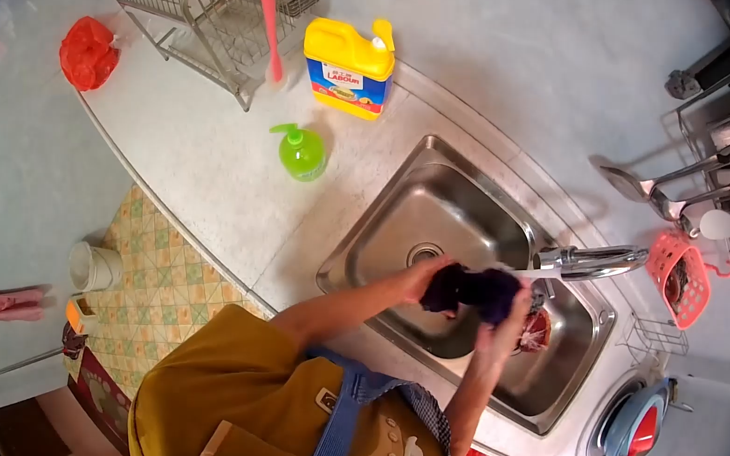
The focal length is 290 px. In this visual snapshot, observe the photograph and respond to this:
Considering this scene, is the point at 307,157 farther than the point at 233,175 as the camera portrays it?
No

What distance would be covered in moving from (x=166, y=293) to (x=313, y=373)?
1490mm

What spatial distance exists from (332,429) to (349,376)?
0.083 metres

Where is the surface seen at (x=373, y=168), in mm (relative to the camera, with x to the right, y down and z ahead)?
(18, -116, 558)

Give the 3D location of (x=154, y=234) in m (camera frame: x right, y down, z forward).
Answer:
(-1.210, 0.028, 1.328)

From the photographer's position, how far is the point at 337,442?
0.168 m

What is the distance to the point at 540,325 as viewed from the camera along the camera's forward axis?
0.711m

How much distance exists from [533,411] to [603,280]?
0.416 metres

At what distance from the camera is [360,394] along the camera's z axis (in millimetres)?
249

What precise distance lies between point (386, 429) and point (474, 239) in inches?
24.48

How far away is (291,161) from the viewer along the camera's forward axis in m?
0.486

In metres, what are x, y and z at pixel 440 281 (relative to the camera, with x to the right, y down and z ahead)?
(0.144, 0.101, 0.527)

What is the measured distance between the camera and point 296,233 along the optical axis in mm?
540

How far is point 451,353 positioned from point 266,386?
21.96 inches

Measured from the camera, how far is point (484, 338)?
0.371 metres

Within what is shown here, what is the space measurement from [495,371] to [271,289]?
1.377 ft

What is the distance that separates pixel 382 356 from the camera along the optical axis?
20.31 inches

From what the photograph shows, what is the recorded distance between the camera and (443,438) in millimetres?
244

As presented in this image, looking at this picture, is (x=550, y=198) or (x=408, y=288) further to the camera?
(x=550, y=198)

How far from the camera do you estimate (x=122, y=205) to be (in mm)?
1342
